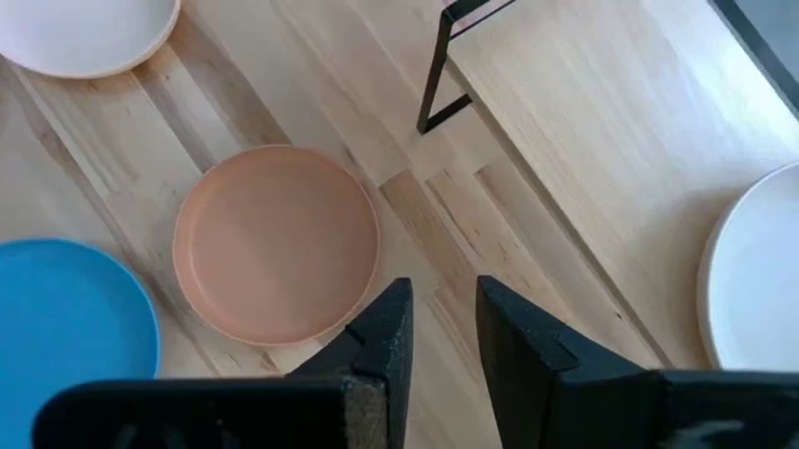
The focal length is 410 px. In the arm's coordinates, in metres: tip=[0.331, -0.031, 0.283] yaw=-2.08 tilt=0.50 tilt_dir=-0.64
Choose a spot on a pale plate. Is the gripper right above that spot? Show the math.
Pale plate: at (750, 260)
Going straight down, the gripper lands at: (398, 285)
Offset right in the image ≈ 0.242 m
Offset up in the image ≈ 0.017 m
Image right, in the arm's axes = (cos(yaw), sin(yaw)) = (cos(-2.08), sin(-2.08)) = (-0.487, -0.873)
Image up, in the arm's axes = (-sin(yaw), cos(yaw)) = (0.873, -0.487)
Move = offset right × image right + offset up × image up = 0.242 × (-0.487, -0.873) + 0.017 × (0.873, -0.487) = (-0.103, -0.220) m
Goal = tip + move = (0.331, -0.031) + (-0.103, -0.220) = (0.228, -0.251) m
Length of the move = √((-0.103)² + (-0.220)²) = 0.243 m
Lined up (within 0.02 m)? 0.243 ≥ 0.02, so no
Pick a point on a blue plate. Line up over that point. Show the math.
Blue plate: at (79, 324)
Going straight down, the gripper lands at: (398, 285)
Offset right in the image ≈ -0.286 m
Offset up in the image ≈ -0.036 m
Image right, in the arm's axes = (cos(yaw), sin(yaw)) = (cos(-2.08), sin(-2.08)) = (-0.487, -0.873)
Image up, in the arm's axes = (-sin(yaw), cos(yaw)) = (0.873, -0.487)
Move = offset right × image right + offset up × image up = -0.286 × (-0.487, -0.873) + (-0.036) × (0.873, -0.487) = (0.108, 0.267) m
Goal = tip + move = (0.331, -0.031) + (0.108, 0.267) = (0.439, 0.236) m
Length of the move = √(0.108² + 0.267²) = 0.288 m
Lined up before moving (within 0.02 m)? 0.288 ≥ 0.02, so no
